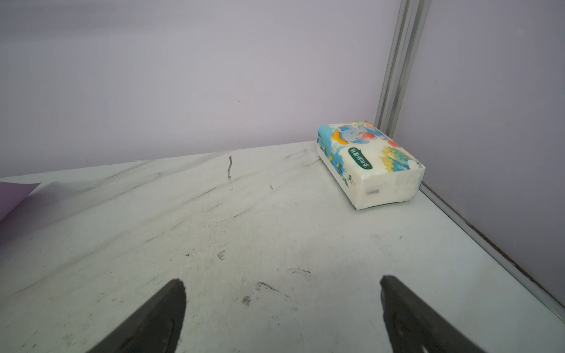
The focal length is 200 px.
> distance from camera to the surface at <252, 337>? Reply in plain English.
Looks like 169 mm.
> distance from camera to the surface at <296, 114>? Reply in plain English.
Looks like 413 mm.
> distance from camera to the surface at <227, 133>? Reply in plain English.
Looks like 405 mm.
